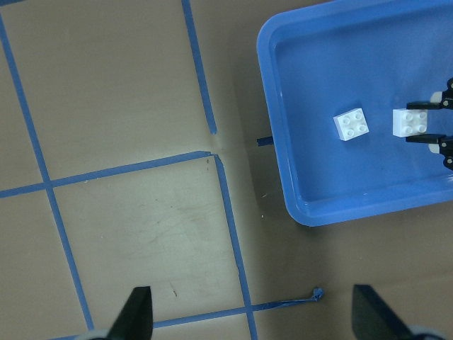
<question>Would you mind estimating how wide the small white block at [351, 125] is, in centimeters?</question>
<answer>3.5 cm</answer>
